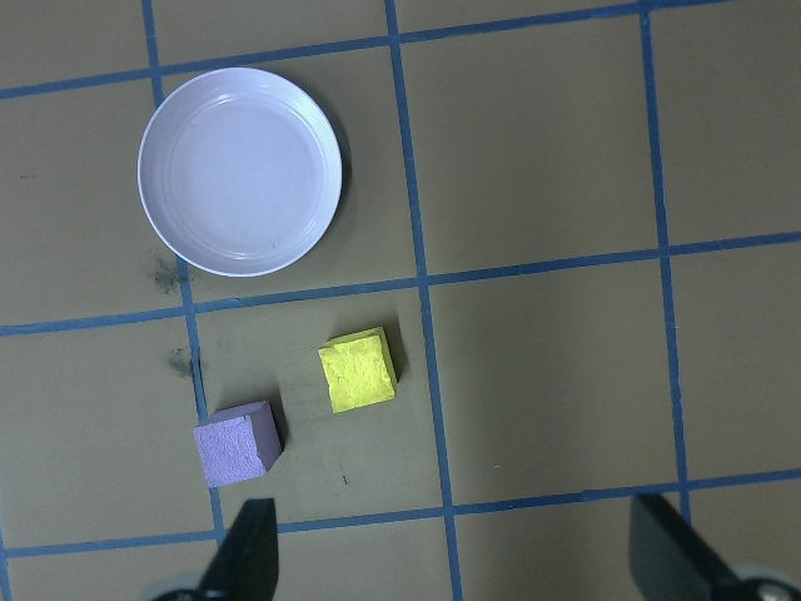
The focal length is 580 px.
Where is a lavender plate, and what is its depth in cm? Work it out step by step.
Location: (239, 170)
Opposite edges: (239, 68), (239, 277)
Size in the image = 277 - 68 = 209 px
Real size ~ 20.1 cm
Depth = focal length * real size / size in the image = 580 * 20.1 / 209 = 55.8 cm
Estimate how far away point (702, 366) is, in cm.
57.8
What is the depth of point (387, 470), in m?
0.596
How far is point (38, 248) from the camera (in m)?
0.594
